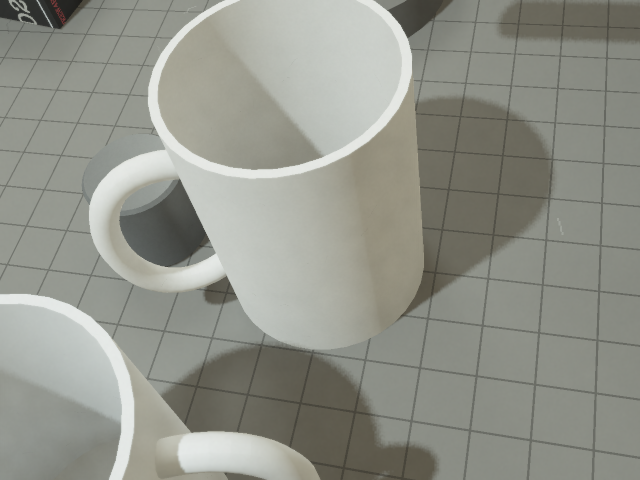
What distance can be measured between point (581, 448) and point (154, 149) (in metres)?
0.202

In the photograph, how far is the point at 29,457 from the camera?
0.888ft

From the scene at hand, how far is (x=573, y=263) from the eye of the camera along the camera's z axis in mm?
311

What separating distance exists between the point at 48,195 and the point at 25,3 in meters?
0.130

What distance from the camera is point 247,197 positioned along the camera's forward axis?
22.3cm

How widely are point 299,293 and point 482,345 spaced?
0.079 metres

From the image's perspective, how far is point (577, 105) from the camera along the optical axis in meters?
0.356

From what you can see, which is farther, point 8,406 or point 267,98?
point 267,98

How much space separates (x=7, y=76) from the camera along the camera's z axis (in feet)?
1.393

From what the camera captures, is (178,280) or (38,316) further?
(178,280)

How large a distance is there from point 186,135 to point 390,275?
0.088m

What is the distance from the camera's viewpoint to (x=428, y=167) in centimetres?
34.9

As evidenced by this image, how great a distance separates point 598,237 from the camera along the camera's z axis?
0.316 m

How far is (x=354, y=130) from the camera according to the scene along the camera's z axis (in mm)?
309

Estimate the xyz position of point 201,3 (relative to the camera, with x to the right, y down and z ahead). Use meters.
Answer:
(-0.067, -0.134, 0.435)

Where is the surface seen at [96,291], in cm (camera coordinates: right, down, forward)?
(-9.8, 2.3, 33.8)

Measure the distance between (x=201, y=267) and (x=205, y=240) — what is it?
0.153 feet

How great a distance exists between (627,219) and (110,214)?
0.208m

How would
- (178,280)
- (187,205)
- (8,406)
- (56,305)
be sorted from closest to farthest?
(56,305)
(8,406)
(178,280)
(187,205)

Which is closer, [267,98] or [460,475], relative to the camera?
[460,475]

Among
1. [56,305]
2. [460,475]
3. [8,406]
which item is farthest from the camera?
[460,475]

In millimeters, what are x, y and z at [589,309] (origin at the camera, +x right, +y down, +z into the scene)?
(105, 27, 300)

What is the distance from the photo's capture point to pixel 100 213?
9.84 inches
